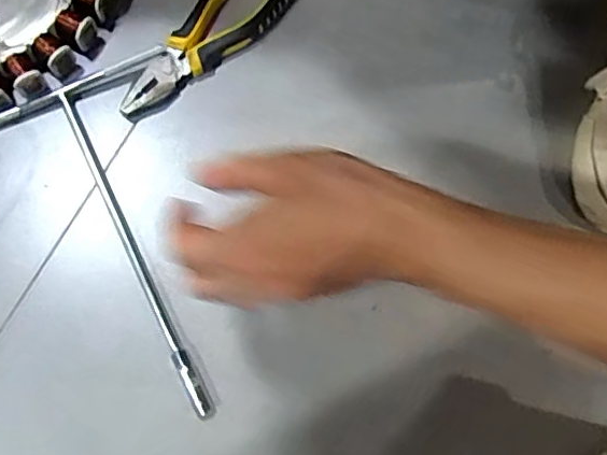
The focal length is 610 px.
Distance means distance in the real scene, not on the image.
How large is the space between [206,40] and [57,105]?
131 millimetres

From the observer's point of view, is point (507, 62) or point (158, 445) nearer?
point (158, 445)

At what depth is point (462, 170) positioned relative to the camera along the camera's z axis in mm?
513

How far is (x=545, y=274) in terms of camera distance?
234mm

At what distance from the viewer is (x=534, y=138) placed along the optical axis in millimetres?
516

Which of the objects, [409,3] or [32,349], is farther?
[409,3]

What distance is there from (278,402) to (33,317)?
0.617 feet

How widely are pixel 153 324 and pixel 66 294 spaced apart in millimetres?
69

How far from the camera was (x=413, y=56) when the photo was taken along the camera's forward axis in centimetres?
52.9

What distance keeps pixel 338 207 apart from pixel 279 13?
11.38 inches

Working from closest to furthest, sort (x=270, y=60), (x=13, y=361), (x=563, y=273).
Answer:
(x=563, y=273), (x=13, y=361), (x=270, y=60)

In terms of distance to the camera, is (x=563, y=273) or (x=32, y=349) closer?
(x=563, y=273)

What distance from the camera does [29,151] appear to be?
0.46m

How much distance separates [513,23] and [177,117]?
0.31m

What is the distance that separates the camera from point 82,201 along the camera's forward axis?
18.50 inches

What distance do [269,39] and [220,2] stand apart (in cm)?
5.4

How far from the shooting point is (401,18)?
1.747ft

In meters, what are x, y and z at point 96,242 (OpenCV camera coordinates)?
(-0.159, 0.011, 0.460)

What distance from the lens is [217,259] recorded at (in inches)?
12.20

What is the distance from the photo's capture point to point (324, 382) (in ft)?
1.53

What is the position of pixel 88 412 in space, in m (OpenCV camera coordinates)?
(-0.152, 0.129, 0.436)

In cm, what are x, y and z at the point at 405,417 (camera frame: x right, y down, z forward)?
(7.3, 13.8, 47.0)

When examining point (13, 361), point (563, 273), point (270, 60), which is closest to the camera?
point (563, 273)
